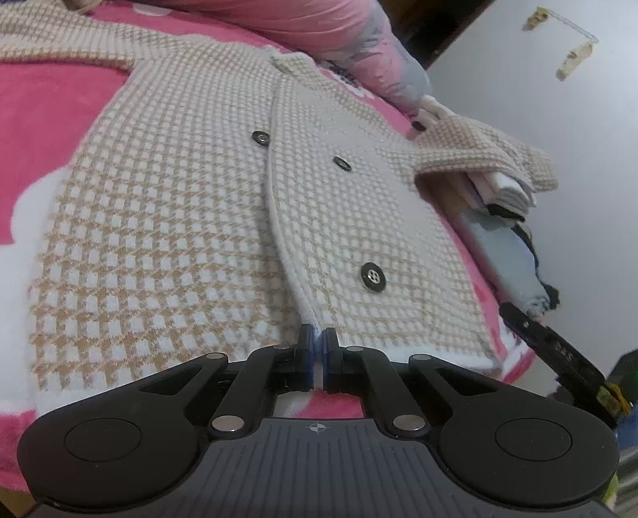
- Out of the checked cardigan at (187, 207) and point (387, 302), which one is the farther away? Tell me briefly.
- Point (387, 302) sits farther back.
- Between point (138, 389) and point (444, 133), which is further from where the shot was taken? Tell me briefly.
- Point (444, 133) is further.
- how far away is point (542, 124) from the checked cardigan at (187, 207)
Tell me briefly.
- Just about 68.5 in.
- Let me check the distance from point (288, 257) to point (444, 133). Tell me briefly.
- Just about 21.1 in.
